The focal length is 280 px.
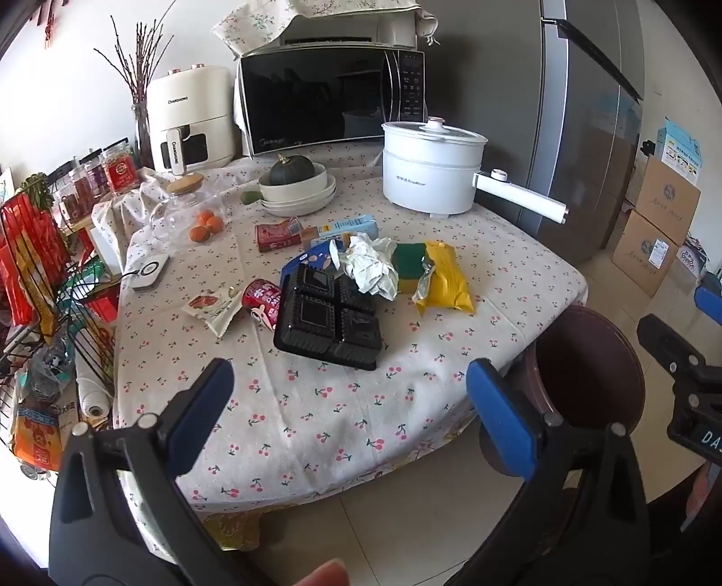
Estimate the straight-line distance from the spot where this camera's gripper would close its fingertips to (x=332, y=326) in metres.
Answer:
0.139

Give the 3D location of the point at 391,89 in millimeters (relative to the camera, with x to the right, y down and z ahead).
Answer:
(103, -477, 555)

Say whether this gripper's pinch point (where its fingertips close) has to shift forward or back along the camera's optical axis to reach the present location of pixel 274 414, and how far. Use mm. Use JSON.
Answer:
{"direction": "forward", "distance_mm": 123}

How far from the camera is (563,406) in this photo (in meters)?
0.429

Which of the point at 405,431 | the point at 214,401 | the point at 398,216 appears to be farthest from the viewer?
the point at 398,216

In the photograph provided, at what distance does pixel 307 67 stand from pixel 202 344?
580 millimetres

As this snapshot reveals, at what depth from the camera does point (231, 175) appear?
0.599 metres

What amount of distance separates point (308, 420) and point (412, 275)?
22.1 cm

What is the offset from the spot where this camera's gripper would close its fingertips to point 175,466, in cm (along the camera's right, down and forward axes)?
(-5.0, 1.8, -7.6)

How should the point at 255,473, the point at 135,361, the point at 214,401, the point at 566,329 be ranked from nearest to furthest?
the point at 214,401
the point at 255,473
the point at 135,361
the point at 566,329

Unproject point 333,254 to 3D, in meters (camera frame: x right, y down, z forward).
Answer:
(-0.019, -0.034, 0.332)

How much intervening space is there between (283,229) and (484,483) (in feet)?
2.083

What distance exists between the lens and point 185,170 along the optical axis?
1.758ft

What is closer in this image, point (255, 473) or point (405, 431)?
point (255, 473)

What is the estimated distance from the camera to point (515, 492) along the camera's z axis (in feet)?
1.214

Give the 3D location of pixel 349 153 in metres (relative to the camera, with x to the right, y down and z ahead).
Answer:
(0.002, -0.340, 0.673)

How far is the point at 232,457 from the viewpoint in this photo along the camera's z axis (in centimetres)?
21.1

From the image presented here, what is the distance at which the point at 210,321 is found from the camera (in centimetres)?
32.8

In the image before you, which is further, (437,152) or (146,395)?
(437,152)

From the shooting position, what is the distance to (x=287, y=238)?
18.16 inches

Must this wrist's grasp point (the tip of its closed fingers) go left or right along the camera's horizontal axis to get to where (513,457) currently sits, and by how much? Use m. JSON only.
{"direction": "right", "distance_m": 0.050}

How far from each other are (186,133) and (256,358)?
0.579 meters

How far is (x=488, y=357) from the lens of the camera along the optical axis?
0.281m

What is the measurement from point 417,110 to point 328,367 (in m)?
0.654

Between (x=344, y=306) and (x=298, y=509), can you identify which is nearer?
(x=344, y=306)

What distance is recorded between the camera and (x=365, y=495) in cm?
41.3

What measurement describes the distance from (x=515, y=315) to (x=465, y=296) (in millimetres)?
81
